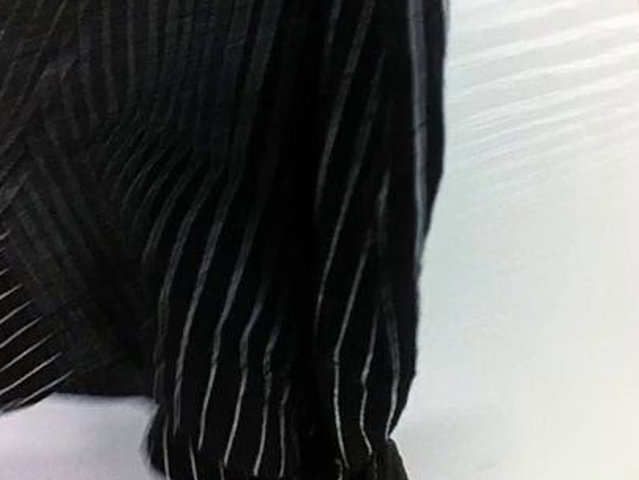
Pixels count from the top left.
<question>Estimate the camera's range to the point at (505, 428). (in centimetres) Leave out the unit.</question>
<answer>12.9</answer>
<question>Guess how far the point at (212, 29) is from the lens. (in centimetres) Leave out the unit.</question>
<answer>9.6</answer>
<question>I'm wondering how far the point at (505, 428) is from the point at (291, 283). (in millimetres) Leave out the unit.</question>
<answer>71</answer>
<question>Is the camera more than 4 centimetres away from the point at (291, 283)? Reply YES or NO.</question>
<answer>YES</answer>
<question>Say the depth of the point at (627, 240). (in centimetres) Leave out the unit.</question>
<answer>10.9</answer>
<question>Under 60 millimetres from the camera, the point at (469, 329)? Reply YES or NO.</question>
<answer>NO</answer>
